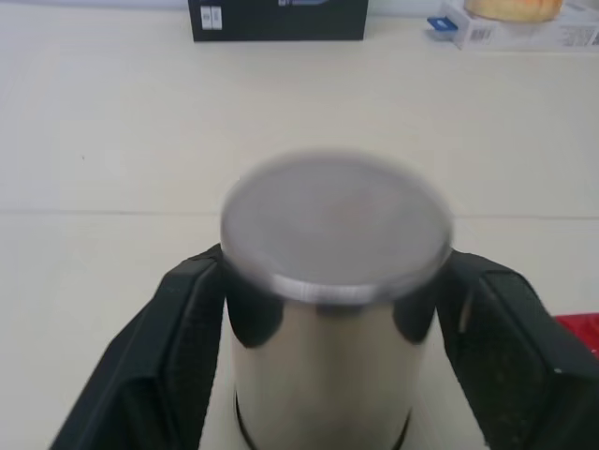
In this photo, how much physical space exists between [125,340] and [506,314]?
0.216 ft

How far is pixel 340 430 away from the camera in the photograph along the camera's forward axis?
8.7 cm

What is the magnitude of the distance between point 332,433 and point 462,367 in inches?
1.35

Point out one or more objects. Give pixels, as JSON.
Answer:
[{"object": "steel cup", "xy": [333, 280]}]

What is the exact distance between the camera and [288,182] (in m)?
0.093

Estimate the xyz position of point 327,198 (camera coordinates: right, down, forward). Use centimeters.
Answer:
(0.7, -0.7, 8.9)

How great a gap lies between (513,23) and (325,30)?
8.05 inches

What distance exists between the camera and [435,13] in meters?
0.489

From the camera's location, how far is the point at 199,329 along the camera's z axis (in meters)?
0.071

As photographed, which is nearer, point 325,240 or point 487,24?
point 325,240

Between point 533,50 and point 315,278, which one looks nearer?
point 315,278

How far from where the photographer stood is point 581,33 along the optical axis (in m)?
0.403

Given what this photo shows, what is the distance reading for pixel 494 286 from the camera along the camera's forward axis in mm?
70

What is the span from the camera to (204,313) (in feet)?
0.242

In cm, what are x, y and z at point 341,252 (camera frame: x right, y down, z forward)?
(0.8, 0.5, 7.4)

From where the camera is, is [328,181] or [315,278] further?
[328,181]

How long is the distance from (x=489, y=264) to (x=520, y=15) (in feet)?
1.435

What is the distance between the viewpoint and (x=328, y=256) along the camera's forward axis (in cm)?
7.3
